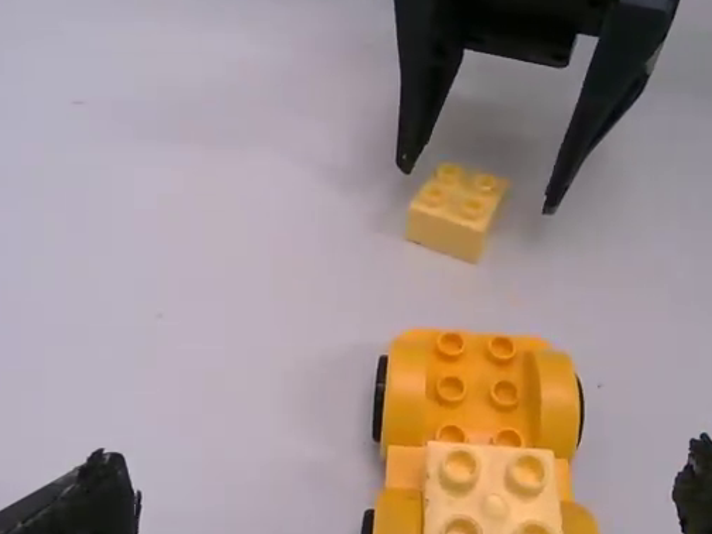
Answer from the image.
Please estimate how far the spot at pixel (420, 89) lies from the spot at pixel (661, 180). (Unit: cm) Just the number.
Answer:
13.7
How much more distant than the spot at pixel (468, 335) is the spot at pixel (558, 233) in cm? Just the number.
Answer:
6.1
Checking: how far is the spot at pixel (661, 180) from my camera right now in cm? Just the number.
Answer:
26.6
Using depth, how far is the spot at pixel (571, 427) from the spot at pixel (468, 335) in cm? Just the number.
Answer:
4.3
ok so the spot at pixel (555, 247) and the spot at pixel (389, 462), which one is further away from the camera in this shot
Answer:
spot at pixel (555, 247)
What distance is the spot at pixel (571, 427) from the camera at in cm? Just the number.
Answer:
15.0
